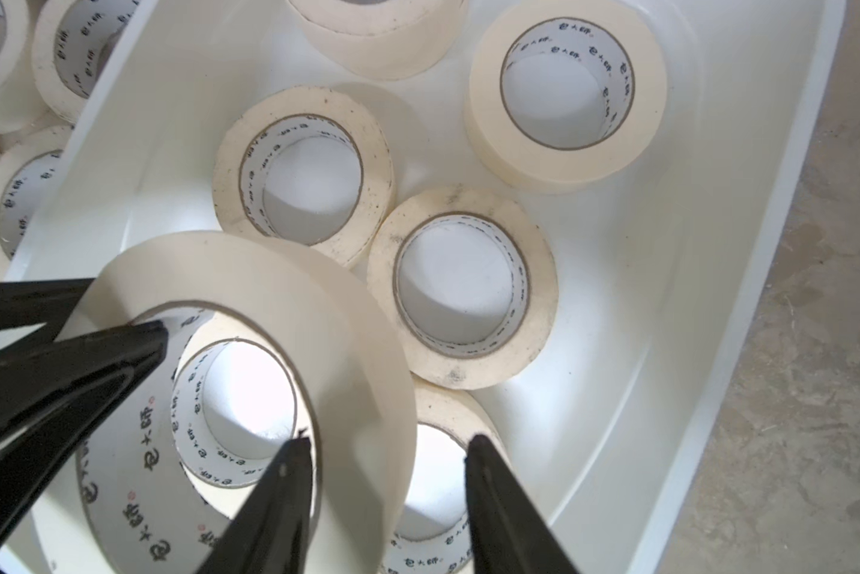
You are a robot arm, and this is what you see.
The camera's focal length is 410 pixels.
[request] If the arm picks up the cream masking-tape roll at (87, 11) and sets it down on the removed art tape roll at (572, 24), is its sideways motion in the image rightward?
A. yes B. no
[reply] A
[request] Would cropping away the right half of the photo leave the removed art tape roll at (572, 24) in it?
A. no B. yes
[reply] A
